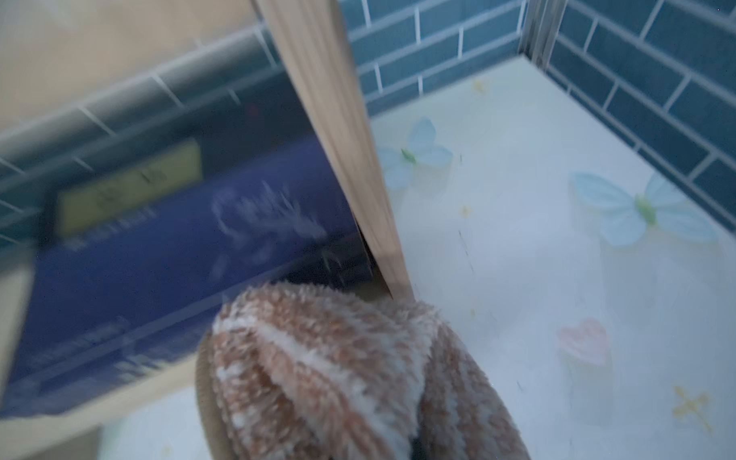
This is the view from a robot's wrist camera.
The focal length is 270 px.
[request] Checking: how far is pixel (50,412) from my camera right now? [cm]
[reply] 14cm
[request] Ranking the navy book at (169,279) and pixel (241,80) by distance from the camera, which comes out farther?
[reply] pixel (241,80)
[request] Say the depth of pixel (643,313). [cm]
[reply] 23cm
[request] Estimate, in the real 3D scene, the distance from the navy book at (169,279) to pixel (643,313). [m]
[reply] 0.35m
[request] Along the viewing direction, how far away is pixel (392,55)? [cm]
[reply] 38cm
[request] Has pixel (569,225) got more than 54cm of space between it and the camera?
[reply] no
